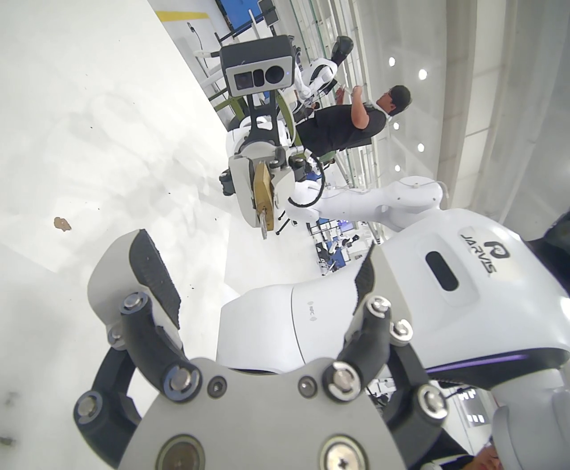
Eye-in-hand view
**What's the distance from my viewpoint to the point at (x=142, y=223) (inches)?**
Roughly 10.3 inches

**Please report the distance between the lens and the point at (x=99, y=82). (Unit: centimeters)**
Roughly 25.6 centimeters

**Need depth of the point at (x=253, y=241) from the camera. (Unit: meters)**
Roughly 2.371 meters

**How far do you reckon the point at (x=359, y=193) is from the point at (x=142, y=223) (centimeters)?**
Roughly 50.5 centimeters

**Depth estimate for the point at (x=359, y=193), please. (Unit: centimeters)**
Roughly 56.0 centimeters

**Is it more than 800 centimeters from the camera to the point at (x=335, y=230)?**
No

